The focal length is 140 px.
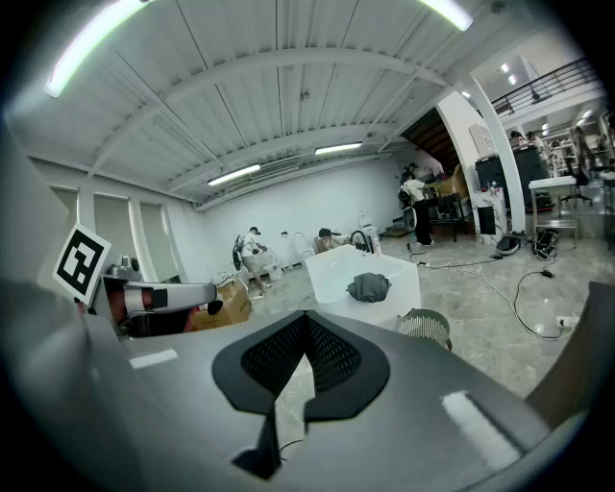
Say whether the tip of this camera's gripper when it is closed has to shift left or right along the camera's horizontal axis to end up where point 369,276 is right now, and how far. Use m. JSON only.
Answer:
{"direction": "right", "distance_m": 0.384}

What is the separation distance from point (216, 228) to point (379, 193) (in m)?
5.074

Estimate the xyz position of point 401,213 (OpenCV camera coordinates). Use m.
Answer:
(3.113, -0.906, 4.353)

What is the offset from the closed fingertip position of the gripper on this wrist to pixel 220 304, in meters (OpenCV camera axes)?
(-1.044, 0.708, 1.413)

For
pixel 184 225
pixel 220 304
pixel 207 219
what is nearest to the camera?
pixel 220 304

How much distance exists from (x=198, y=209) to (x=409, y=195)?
4944 millimetres

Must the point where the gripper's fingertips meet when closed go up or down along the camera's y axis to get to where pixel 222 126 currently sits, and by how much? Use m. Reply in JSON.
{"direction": "up", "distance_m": 1.746}

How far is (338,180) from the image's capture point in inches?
162.51

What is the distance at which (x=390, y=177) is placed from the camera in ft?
13.948

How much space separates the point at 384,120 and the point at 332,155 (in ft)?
5.613

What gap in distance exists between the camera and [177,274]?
236.9 centimetres

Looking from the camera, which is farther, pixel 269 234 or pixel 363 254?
pixel 269 234

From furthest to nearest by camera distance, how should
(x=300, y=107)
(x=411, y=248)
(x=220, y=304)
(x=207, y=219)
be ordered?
(x=207, y=219)
(x=411, y=248)
(x=300, y=107)
(x=220, y=304)

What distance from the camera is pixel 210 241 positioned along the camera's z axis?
3.786 meters

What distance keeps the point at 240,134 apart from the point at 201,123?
673mm

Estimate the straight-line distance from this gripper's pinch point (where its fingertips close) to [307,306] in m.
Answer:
1.965

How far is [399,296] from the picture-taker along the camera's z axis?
0.864 metres

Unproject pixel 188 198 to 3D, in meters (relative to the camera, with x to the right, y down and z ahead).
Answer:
(-2.930, -1.045, 2.925)

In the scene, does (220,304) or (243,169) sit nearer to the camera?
(220,304)

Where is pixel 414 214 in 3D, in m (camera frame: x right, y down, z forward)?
(1.890, -0.463, 2.231)

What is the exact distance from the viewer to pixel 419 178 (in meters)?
2.938

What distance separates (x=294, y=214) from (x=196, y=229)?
8.847ft

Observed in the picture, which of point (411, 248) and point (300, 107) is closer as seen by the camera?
point (300, 107)

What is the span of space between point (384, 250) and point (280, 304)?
2.423 metres

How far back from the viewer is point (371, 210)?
13.964ft

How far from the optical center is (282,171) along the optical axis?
3.420 metres

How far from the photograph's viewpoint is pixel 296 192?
4.040 meters
